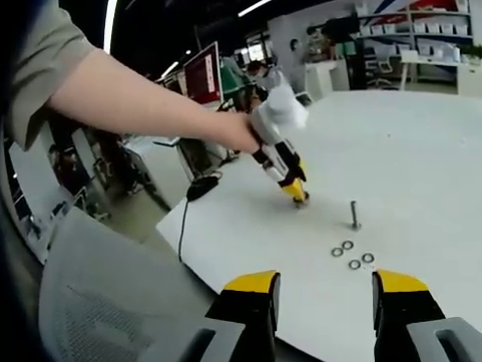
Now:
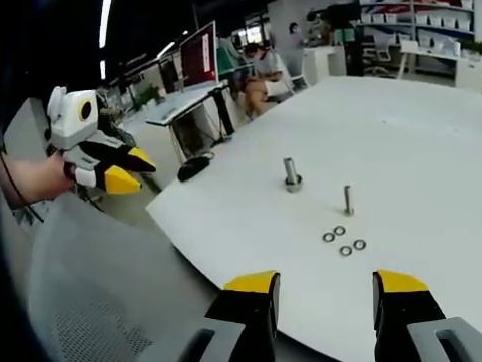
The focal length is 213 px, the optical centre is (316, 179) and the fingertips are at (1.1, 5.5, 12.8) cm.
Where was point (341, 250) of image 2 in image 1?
[350, 264]
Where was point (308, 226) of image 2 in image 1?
[316, 242]
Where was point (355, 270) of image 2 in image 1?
[362, 282]
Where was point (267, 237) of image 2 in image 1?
[276, 253]
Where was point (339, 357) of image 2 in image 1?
out of view
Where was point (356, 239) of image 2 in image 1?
[364, 252]
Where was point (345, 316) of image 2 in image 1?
[352, 327]
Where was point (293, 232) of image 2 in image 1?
[301, 248]
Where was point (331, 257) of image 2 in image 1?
[339, 271]
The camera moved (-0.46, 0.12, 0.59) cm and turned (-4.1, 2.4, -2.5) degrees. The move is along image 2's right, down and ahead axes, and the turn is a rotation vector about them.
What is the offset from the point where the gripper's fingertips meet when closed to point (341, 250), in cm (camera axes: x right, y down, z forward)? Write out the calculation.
In image 1: (350, 264)
Lens distortion: small
With the camera's turn undone = (350, 264) rotated by (4.1, -2.4, 2.5) degrees = (337, 248)
Parallax in x = 337 − 341 = -4 px, too small to triangulate
Depth by eye ≈ 29.7 cm
Right of the camera ≈ 3.6 cm
Down from the camera ≈ 10.4 cm
Offset = (right, down, depth) − fingertips = (3.6, 10.4, 29.7) − (1.1, 5.5, 12.8) = (2.5, 4.9, 16.9) cm
Is that point where the fingertips would close? no
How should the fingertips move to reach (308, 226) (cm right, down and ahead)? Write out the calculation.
In image 1: (316, 242)
Lens distortion: small
With the camera's turn undone = (316, 242) rotated by (4.1, -2.4, 2.5) degrees = (305, 226)
Parallax in x = 305 − 308 = -3 px, too small to triangulate
Depth by eye ≈ 34.3 cm
Right of the camera ≈ -1.4 cm
Down from the camera ≈ 7.7 cm
Offset = (right, down, depth) − fingertips = (-1.4, 7.7, 34.3) − (1.1, 5.5, 12.8) = (-2.5, 2.2, 21.5) cm
Is that point where the fingertips would close? no
